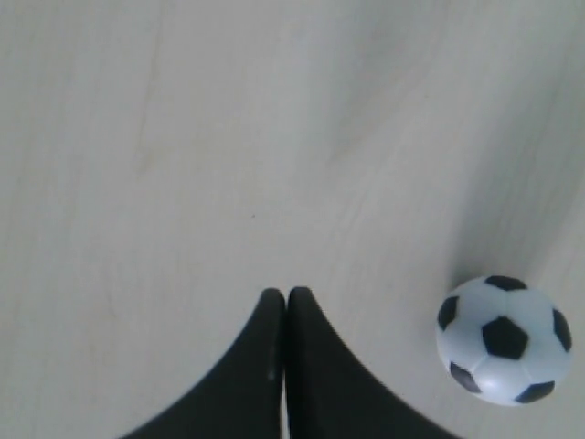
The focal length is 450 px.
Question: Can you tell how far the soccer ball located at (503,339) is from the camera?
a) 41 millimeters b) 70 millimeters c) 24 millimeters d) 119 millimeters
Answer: d)

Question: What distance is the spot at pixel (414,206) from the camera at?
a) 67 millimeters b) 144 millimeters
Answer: b)

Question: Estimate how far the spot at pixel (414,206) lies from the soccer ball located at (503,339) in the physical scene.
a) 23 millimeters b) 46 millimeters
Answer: b)

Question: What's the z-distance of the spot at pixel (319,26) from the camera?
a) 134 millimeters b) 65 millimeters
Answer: a)

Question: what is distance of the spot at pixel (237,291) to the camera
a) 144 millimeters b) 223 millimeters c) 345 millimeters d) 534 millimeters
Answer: a)

